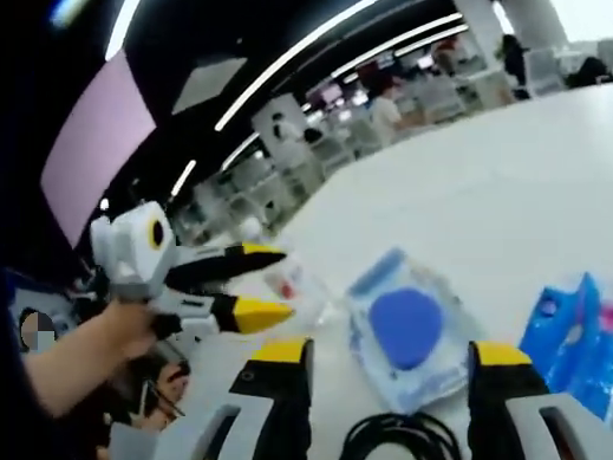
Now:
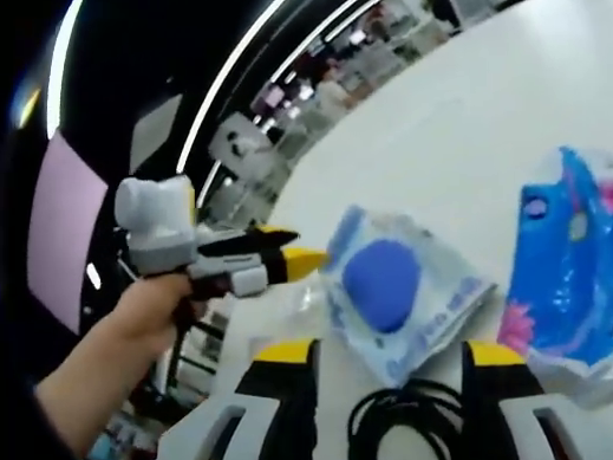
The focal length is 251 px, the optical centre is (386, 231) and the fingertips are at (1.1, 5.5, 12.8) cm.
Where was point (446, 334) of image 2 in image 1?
[455, 384]
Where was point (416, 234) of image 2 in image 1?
[448, 297]
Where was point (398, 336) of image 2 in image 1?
[412, 374]
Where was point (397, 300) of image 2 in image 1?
[416, 345]
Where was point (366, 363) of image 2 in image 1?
[379, 389]
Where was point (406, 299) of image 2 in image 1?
[425, 347]
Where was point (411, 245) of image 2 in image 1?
[441, 304]
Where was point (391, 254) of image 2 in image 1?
[419, 305]
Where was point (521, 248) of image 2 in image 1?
[527, 336]
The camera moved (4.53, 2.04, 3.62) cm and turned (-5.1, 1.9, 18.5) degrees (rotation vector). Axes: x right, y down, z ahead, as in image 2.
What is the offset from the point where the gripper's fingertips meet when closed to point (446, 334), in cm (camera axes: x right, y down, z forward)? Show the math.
Same point in image 1: (455, 384)
Lens distortion: too large to triangulate
Estimated depth ≈ 14.5 cm
Right of the camera ≈ 3.8 cm
Down from the camera ≈ 6.4 cm
From the fingertips = (right, down, depth) − fingertips = (3.8, 6.4, 14.5) − (1.1, 5.5, 12.8) = (2.7, 0.9, 1.7) cm
Between the fingers? no
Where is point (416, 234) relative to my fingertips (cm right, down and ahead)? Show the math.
Same point in image 1: (448, 297)
Lens distortion: too large to triangulate
Estimated depth ≈ 22.5 cm
Right of the camera = (x − centre x) × depth ÷ focal length = (416 − 386) × 22.5 ÷ 251 = 2.7 cm
Down from the camera = (y − centre y) × depth ÷ focal length = (234 − 231) × 22.5 ÷ 251 = 0.3 cm
From the fingertips = (right, down, depth) − fingertips = (2.7, 0.3, 22.5) − (1.1, 5.5, 12.8) = (1.6, -5.2, 9.7) cm
Between the fingers? no
